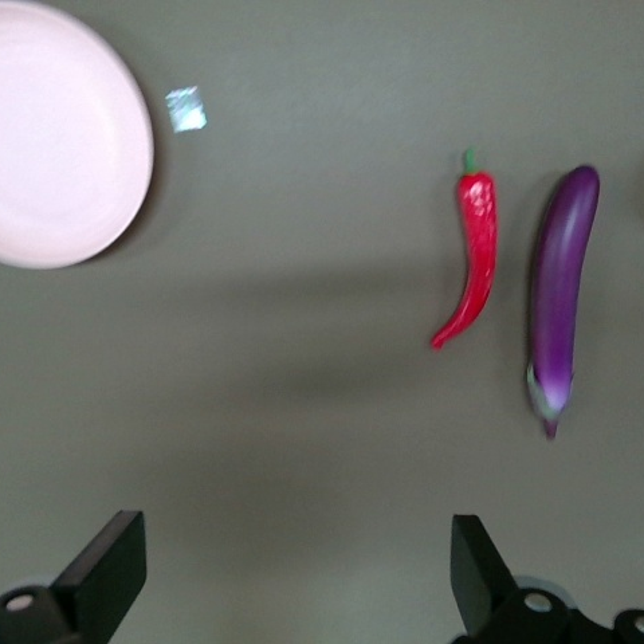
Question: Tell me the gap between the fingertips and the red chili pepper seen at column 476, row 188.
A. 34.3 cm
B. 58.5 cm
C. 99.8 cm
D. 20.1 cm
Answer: A

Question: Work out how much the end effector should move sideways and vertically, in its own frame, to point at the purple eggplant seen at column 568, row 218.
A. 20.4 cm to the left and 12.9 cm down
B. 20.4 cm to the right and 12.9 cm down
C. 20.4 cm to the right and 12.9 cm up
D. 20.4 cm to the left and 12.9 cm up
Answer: C

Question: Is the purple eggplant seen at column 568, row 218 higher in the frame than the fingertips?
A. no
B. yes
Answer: B

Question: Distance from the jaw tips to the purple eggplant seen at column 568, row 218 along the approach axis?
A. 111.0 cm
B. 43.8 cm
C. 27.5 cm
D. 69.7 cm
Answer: C

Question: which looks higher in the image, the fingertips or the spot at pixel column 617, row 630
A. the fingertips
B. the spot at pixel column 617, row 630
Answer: A

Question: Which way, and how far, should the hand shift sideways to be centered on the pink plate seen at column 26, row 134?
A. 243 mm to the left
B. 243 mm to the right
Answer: A

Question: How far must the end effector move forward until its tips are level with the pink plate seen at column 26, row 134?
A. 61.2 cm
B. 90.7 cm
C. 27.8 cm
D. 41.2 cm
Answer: C

